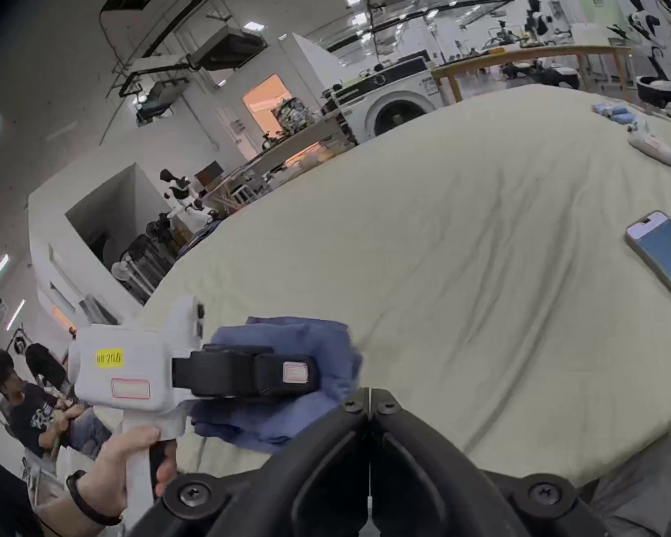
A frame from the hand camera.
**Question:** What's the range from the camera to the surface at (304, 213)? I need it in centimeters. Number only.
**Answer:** 65

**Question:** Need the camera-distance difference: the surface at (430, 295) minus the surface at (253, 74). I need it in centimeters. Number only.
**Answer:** -474

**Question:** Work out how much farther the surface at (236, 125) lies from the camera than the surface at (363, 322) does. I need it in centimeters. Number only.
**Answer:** 537

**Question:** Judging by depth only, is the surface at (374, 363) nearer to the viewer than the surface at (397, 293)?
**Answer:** yes

